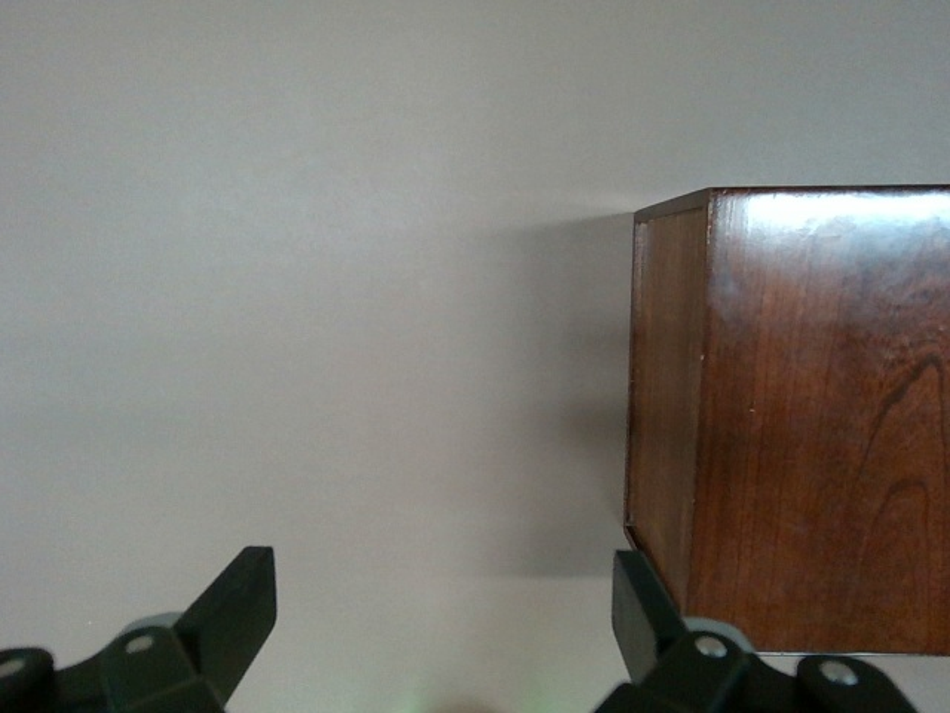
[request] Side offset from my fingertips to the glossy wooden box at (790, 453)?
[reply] right: 9 inches
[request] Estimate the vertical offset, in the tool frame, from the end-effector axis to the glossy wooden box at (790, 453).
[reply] down: 1 inch
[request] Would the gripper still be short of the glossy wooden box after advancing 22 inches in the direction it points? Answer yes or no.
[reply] no
